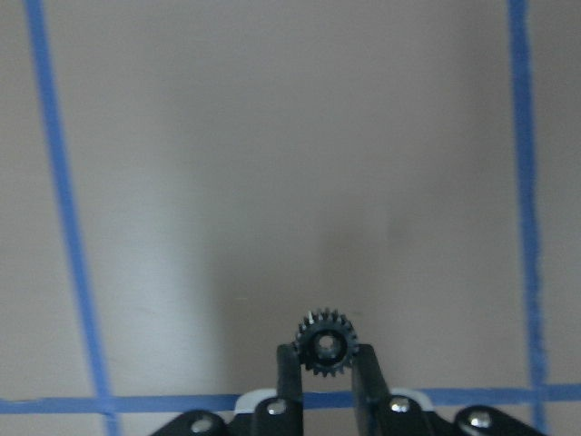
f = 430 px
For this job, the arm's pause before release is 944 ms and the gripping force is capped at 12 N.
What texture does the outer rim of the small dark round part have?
Evenly spaced teeth
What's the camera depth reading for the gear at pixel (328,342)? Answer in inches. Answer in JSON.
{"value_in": 6.3}
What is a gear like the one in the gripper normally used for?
Passing rotation between machine parts
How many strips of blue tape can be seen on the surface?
Three
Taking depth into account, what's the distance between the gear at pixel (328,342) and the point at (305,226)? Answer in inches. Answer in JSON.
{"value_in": 3.6}
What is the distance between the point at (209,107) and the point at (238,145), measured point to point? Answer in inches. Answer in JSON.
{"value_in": 1.0}
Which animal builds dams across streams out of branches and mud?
The beaver
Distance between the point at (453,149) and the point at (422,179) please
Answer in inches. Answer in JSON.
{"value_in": 0.9}
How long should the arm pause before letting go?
The arm should pause for 944 ms before release.
